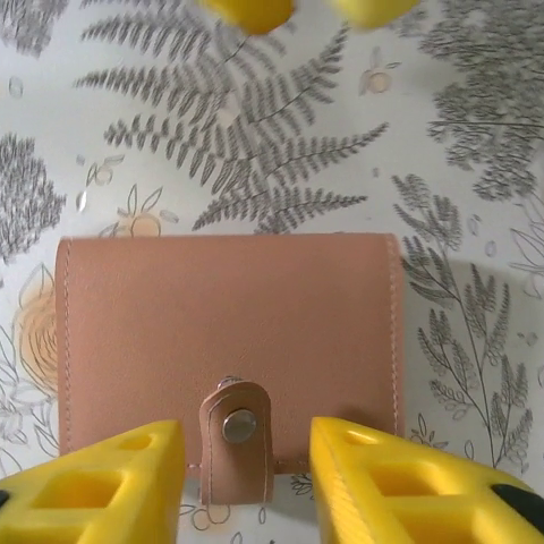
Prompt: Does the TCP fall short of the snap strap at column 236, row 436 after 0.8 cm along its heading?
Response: Yes

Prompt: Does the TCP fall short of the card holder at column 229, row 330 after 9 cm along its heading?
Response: No

